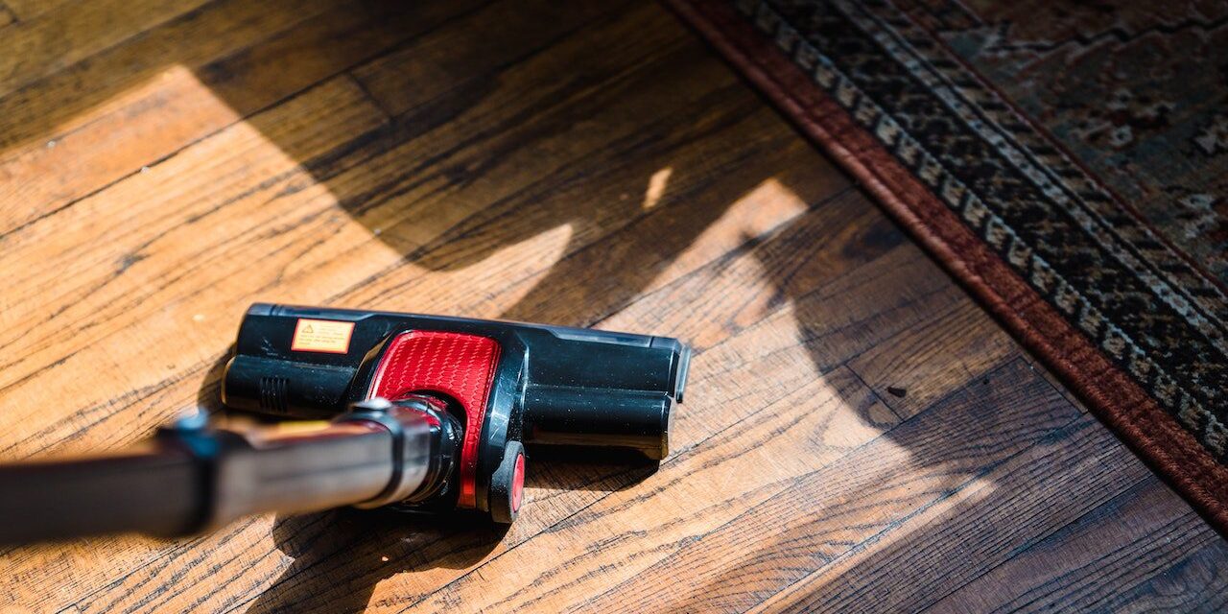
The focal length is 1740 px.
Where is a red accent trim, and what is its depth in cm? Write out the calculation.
Location: (446, 377)
Opposite edges: (415, 330), (474, 507)
Apparent span = sqrt((474 - 415)^2 + (507 - 330)^2) = 187 px
Actual span: about 9.9 cm
Depth = focal length * actual span / apparent span = 1740 * 9.9 / 187 = 92.1 cm
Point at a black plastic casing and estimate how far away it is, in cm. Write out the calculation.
Location: (521, 385)
Opposite edges: (233, 359), (679, 395)
Apparent span = sqrt((679 - 233)^2 + (395 - 359)^2) = 447 px
Actual span: about 24.6 cm
Depth = focal length * actual span / apparent span = 1740 * 24.6 / 447 = 95.8 cm
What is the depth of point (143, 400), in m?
1.016
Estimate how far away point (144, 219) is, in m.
1.105
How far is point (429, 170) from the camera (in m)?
1.127
